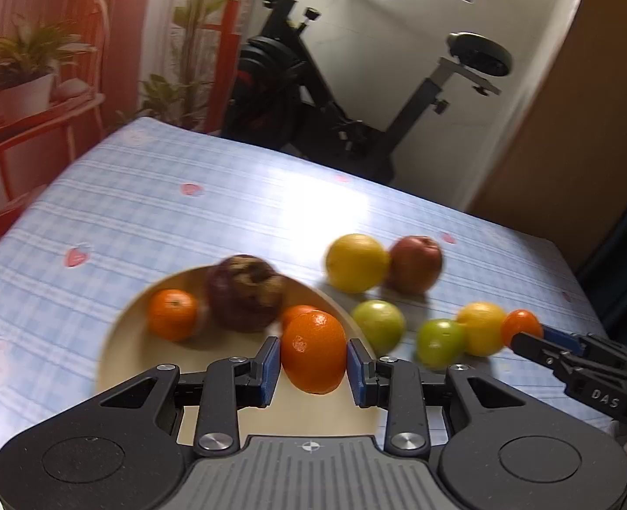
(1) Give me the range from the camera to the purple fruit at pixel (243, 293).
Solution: 213 millimetres
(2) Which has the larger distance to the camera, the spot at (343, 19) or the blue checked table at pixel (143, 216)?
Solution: The spot at (343, 19)
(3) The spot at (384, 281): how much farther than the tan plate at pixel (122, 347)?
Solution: 153 millimetres
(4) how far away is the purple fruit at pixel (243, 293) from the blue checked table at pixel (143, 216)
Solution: 180 millimetres
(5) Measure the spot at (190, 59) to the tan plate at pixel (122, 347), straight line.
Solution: 915 millimetres
